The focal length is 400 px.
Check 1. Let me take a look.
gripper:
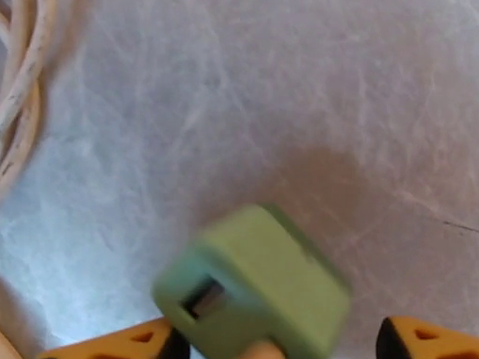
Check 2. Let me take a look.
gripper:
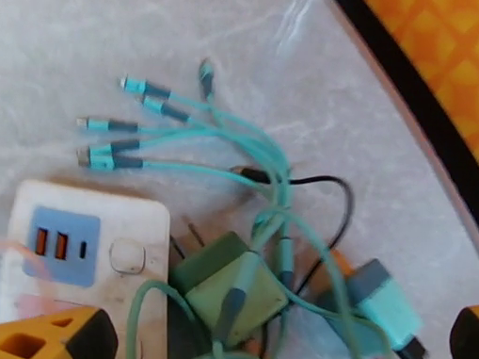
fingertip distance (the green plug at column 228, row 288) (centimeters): 6
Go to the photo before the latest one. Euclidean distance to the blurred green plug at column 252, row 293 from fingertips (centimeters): 2
